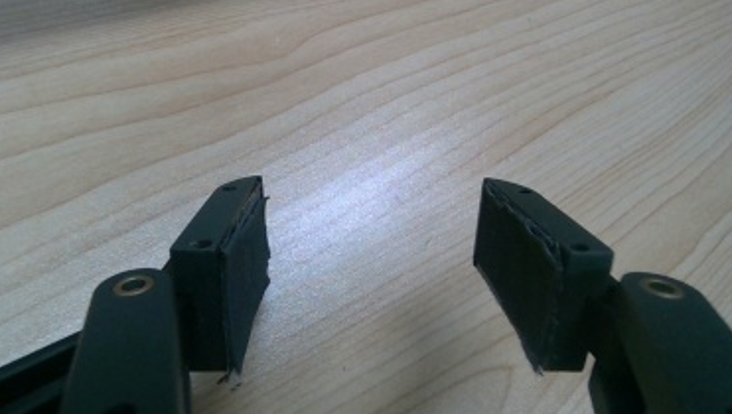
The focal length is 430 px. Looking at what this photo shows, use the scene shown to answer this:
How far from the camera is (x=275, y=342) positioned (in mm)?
106

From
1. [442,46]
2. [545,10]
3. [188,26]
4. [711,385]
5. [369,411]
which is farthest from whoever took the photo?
[545,10]

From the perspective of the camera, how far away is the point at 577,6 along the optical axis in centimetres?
21.8

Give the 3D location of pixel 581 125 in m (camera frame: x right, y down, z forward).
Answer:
(0.087, -0.033, 0.178)

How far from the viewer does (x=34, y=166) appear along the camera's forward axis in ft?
0.35

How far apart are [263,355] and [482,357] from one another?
60 millimetres

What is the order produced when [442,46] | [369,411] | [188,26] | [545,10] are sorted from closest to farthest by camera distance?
[369,411], [188,26], [442,46], [545,10]

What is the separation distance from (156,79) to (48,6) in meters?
0.04

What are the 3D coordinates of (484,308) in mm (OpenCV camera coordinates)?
(35, 30, 127)

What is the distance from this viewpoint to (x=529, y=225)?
0.08 meters

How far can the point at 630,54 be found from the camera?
21.3 centimetres

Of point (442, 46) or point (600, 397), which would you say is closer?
point (600, 397)

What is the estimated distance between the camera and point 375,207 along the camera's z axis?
0.13 metres

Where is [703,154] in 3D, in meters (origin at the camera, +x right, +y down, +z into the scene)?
(0.146, -0.023, 0.192)

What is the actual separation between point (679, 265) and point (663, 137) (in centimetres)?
6.2

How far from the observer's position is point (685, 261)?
0.525ft

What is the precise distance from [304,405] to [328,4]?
0.14 m

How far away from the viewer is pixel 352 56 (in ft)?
0.52

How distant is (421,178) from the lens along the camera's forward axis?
14.2 cm

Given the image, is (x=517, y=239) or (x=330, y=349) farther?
(x=330, y=349)

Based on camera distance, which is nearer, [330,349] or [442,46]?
[330,349]

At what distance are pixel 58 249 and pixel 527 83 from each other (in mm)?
174
